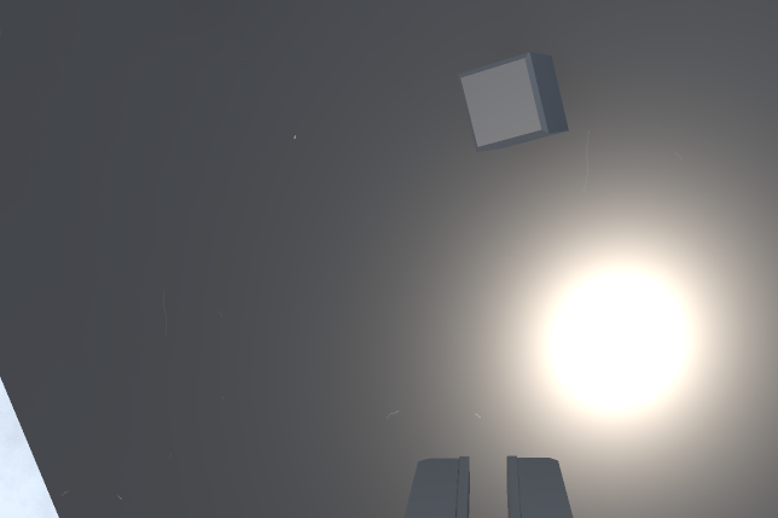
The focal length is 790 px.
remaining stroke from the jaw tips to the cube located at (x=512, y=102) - 10.9 cm
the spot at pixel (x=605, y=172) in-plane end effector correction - Right 3.3 cm, then up 1.7 cm
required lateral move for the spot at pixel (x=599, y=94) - Right
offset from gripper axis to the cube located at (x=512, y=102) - Right 0.7 cm, then up 3.7 cm
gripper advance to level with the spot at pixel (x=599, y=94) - 12.1 cm
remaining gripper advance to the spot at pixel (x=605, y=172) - 11.8 cm
